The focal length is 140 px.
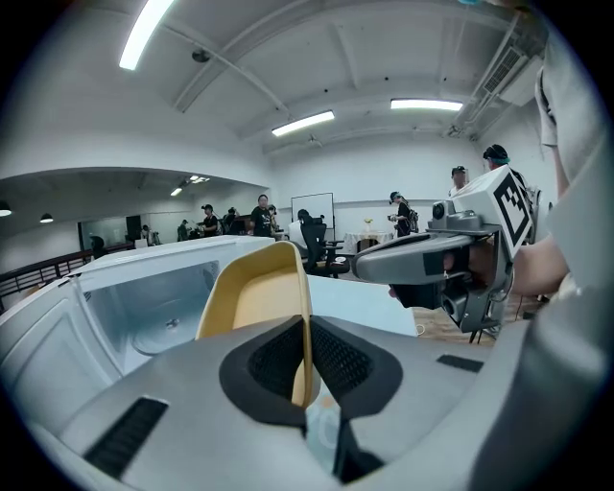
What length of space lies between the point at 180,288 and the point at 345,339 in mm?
522

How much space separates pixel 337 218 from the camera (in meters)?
3.504

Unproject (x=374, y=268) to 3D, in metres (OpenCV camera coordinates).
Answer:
(0.058, 0.020, 0.115)

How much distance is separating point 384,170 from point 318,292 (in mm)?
3407

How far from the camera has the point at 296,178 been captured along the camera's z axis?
3.745 m

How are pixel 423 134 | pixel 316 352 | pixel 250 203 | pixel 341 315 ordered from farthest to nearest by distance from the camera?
pixel 250 203 > pixel 423 134 > pixel 341 315 > pixel 316 352

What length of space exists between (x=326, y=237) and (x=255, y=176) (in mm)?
2506

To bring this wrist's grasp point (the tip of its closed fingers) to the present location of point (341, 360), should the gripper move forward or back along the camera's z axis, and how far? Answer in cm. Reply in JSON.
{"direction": "back", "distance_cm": 4.0}

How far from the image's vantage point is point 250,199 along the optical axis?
165.54 inches

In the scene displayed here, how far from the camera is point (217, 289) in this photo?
16.0 centimetres

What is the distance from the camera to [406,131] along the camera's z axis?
2.406 meters

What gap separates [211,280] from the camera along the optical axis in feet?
1.201

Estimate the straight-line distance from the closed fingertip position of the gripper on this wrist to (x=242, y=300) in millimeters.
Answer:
120

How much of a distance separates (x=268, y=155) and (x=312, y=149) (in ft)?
4.457

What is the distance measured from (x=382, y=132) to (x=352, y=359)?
404.2 cm

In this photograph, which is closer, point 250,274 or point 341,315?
point 250,274

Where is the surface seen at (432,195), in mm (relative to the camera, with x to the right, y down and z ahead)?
(2778, -1109, 2517)

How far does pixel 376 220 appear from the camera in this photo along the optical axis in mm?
3107

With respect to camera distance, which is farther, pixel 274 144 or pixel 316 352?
pixel 274 144

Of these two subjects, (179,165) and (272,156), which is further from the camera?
(272,156)

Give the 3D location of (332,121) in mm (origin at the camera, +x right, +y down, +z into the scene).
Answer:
(569, -2707, 2569)

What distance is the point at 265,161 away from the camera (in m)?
3.800

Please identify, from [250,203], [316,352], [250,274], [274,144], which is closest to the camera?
[316,352]

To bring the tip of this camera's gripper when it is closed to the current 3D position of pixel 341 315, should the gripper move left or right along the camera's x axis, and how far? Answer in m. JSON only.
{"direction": "right", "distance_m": 0.102}

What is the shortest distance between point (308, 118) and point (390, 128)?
188.6 cm

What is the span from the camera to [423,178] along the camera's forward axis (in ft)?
8.288

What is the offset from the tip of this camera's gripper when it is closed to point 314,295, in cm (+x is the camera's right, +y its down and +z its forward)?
(2.4, 14.8, 44.8)
